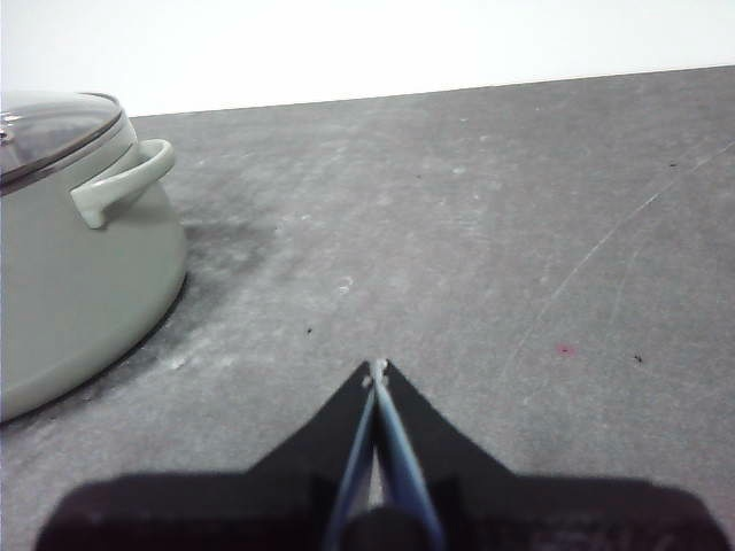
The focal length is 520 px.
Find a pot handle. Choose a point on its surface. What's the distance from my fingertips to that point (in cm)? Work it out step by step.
Where the fingertips would meet: at (376, 373), depth ≈ 13.4 cm
Pot handle: at (95, 194), depth ≈ 28.2 cm
Forward = object depth − fingertip depth = 28.2 − 13.4 = 14.8 cm
Right of the fingertips ≈ -15.2 cm
Down from the fingertips ≈ -6.9 cm
Distance = √(forward² + right² + down²) = √(14.8² + (-15.2)² + (-6.9)²) = 22.3 cm
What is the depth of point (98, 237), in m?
0.296
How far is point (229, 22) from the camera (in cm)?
77.6
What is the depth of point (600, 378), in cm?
27.3
